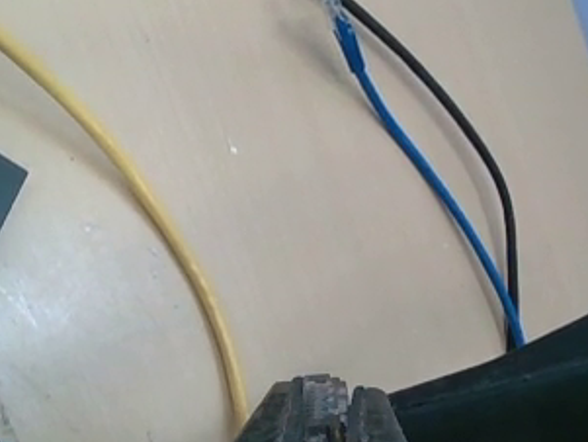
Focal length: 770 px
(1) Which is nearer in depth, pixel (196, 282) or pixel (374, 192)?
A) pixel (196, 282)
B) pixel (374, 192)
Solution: A
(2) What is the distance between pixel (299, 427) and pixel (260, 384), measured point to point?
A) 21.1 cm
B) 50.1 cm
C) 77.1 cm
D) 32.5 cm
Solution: A
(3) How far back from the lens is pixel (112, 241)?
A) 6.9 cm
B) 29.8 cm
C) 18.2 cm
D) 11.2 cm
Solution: B
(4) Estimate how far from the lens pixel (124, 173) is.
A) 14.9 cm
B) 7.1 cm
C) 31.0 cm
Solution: C
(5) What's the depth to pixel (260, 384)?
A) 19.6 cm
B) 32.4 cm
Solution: B
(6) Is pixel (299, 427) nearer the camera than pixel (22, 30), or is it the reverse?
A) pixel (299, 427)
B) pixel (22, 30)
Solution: A
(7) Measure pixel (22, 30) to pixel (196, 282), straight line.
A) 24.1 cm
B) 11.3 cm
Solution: B
